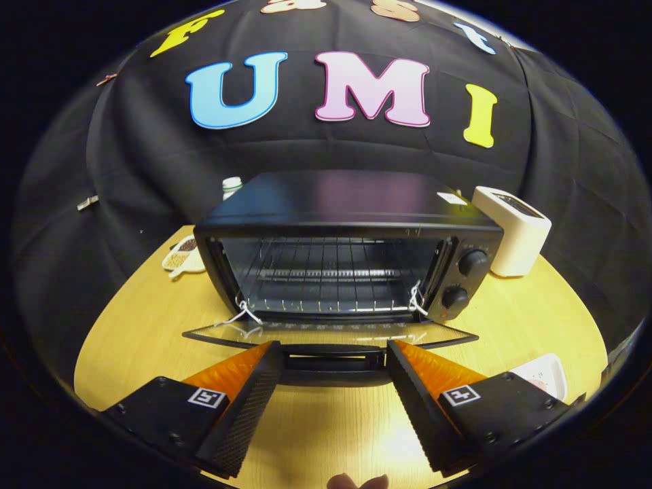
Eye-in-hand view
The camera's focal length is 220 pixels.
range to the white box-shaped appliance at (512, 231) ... 12.8in
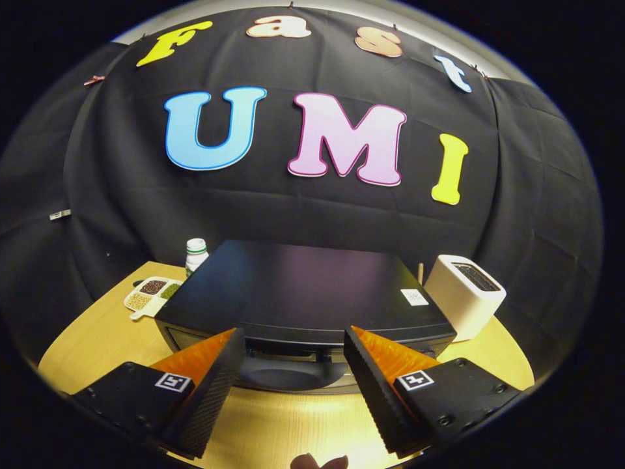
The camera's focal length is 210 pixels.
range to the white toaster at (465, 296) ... 13.6in
